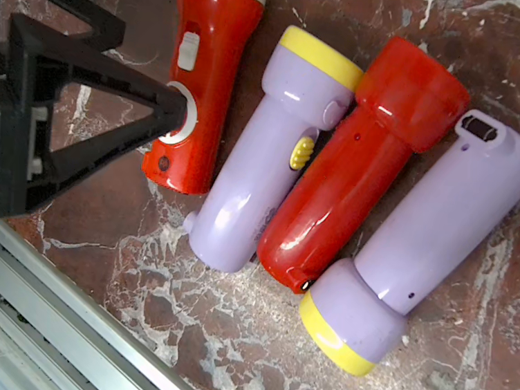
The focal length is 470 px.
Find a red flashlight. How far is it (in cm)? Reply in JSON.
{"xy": [411, 97], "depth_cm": 19.9}
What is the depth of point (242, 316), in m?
0.273
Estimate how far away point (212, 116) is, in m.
0.255
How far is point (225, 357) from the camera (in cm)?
27.6
